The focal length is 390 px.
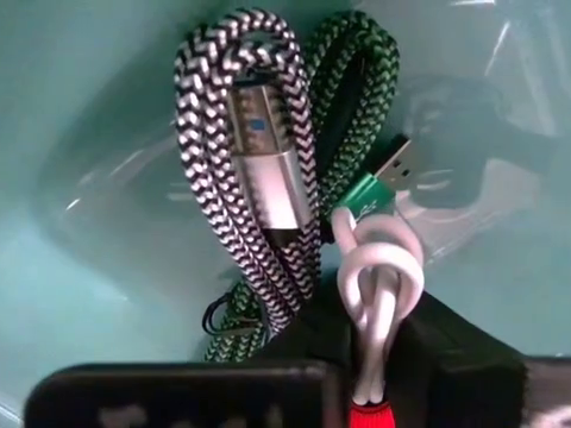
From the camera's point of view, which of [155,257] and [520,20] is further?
[155,257]

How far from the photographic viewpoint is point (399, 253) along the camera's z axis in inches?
2.91

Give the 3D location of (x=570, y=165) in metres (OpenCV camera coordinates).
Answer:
(0.086, -0.015, 0.107)

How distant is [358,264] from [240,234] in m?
0.031

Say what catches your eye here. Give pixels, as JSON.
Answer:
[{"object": "white-and-red cable", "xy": [378, 268]}]

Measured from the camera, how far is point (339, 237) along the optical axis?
88 millimetres

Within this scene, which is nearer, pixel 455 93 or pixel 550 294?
pixel 455 93

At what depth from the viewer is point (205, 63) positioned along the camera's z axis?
79 millimetres

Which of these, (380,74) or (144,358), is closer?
(380,74)

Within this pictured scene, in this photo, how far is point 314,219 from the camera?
9.7cm

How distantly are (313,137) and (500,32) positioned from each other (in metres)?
0.056

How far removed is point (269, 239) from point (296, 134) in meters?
0.027

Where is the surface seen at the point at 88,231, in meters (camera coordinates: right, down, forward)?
(-0.057, 0.005, 0.120)

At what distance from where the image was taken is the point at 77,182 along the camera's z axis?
0.373 feet

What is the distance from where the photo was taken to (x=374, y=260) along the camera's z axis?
74mm

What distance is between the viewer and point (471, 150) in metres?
0.106

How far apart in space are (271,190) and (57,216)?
0.069 meters

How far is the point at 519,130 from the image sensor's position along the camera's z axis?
0.103 m
